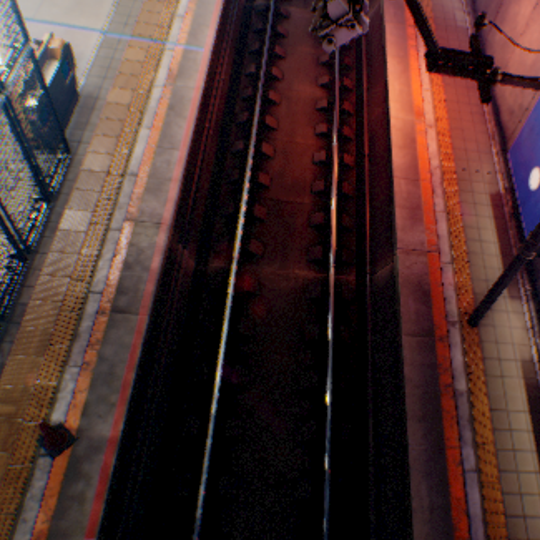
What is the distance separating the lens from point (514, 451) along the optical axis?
8.40m

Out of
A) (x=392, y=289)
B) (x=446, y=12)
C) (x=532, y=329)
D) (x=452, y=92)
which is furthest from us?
(x=446, y=12)

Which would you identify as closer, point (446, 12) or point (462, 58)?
point (462, 58)

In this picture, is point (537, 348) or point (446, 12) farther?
point (446, 12)

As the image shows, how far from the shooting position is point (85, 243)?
34.1ft

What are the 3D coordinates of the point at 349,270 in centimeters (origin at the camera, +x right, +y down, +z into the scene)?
(186, 2, 1181)

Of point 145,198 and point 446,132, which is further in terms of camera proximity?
point 446,132

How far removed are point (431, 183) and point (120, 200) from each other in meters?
6.56

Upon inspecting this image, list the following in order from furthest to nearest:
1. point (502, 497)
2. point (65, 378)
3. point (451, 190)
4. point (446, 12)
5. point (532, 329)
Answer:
point (446, 12) → point (451, 190) → point (532, 329) → point (65, 378) → point (502, 497)

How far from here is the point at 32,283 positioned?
32.5 feet

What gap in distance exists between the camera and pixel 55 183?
35.9 ft

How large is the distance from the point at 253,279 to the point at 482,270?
15.8 feet

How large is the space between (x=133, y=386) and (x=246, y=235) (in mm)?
4508

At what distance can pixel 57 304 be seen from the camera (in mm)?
9699

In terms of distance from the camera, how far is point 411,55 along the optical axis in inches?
564

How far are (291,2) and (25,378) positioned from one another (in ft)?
46.0

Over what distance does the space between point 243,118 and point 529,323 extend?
8.70 meters

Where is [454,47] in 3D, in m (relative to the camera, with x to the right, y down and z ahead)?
(5.34, -6.37, 14.68)

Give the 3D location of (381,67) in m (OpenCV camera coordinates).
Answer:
(3.24, -5.72, 14.85)

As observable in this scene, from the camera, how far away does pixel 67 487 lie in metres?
8.10

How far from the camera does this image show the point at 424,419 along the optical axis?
870 cm

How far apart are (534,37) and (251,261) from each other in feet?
26.4

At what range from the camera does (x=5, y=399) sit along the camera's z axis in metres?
8.78
